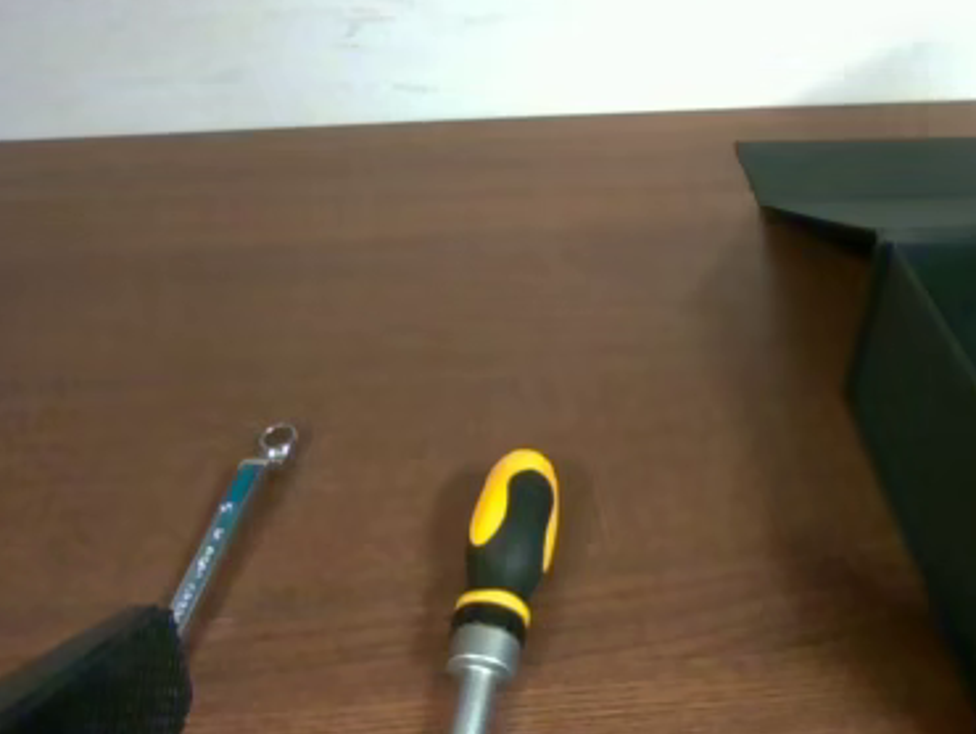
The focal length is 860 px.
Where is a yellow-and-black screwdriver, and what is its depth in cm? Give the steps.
Pixel: (518, 510)
Edge pixels: (456, 618), (526, 630)
Size in pixels = √((526 - 456)² + (630 - 618)²) = 71 px
Actual size ≈ 2.3 cm
Depth = focal length × actual size / size in pixels = 860 × 2.3 / 71 = 27.9 cm
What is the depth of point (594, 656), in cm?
28.3
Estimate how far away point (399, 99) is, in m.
0.58
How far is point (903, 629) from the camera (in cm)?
29.1
